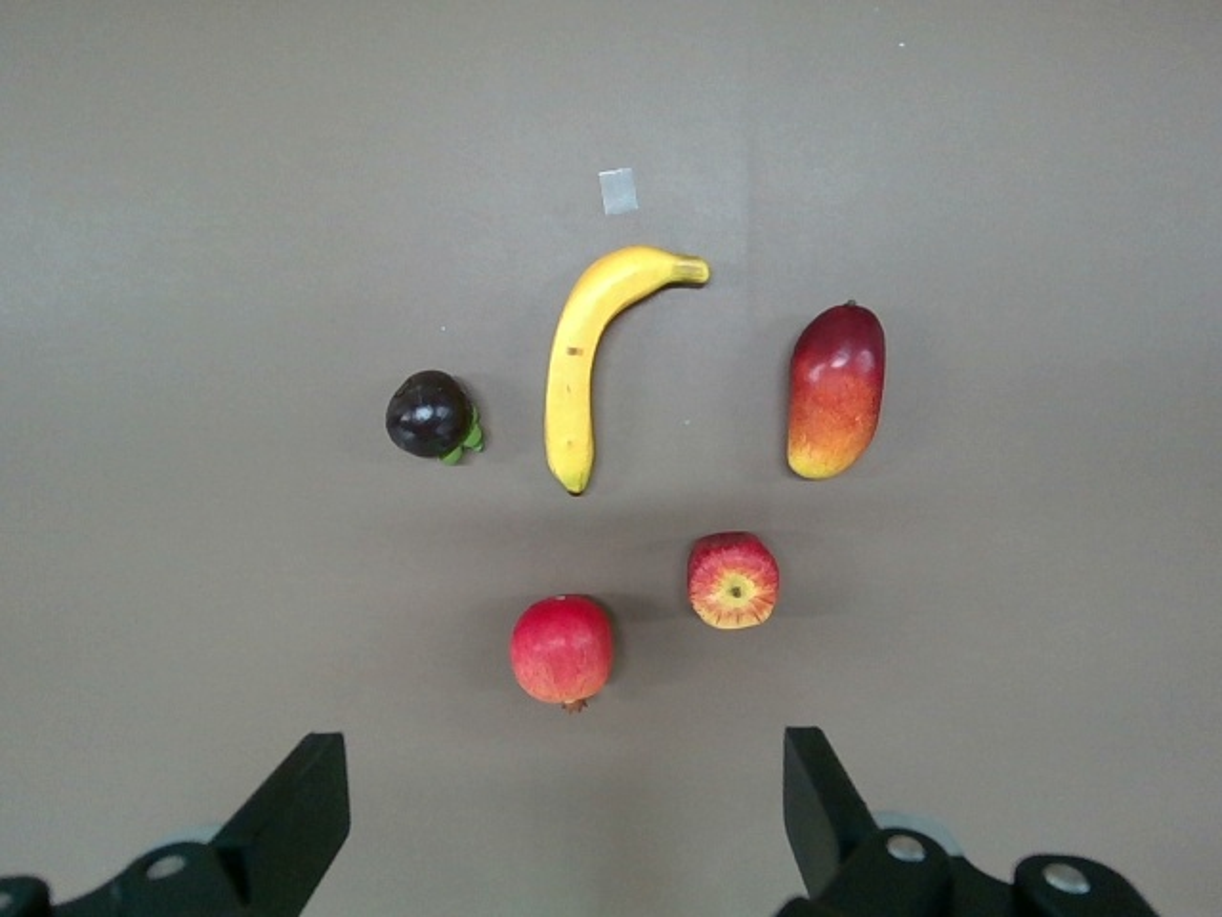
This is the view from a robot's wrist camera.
For my lab report, what is the width of the fruit at <837, 362>?
[A] 0.031 m [B] 0.017 m [C] 0.058 m [D] 0.108 m
Answer:
[C]
